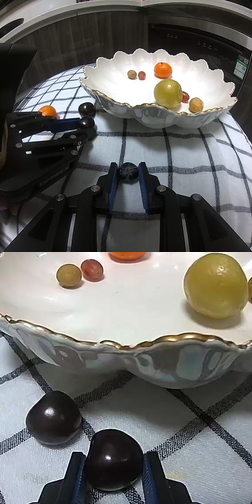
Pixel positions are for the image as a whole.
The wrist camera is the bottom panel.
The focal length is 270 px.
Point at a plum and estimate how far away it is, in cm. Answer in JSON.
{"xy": [114, 459], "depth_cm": 11.3}
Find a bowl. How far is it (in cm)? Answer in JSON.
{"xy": [161, 352], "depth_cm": 9.1}
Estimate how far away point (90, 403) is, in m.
0.16
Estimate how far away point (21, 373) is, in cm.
18.0
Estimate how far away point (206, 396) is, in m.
0.15
